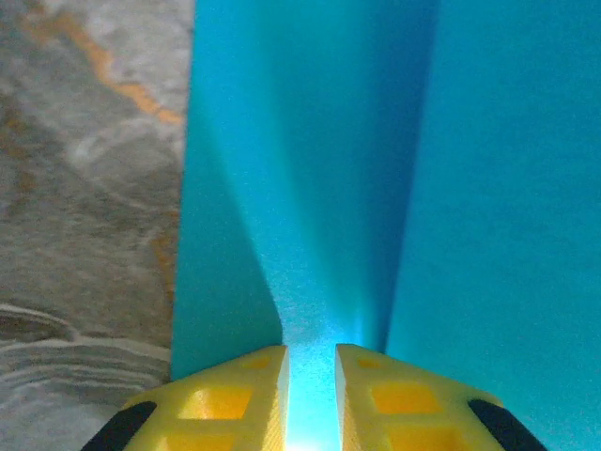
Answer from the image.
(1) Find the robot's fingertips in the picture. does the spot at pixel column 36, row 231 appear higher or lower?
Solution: higher
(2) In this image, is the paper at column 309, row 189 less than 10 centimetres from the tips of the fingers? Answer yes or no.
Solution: yes
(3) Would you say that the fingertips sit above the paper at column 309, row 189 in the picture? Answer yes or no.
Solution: no
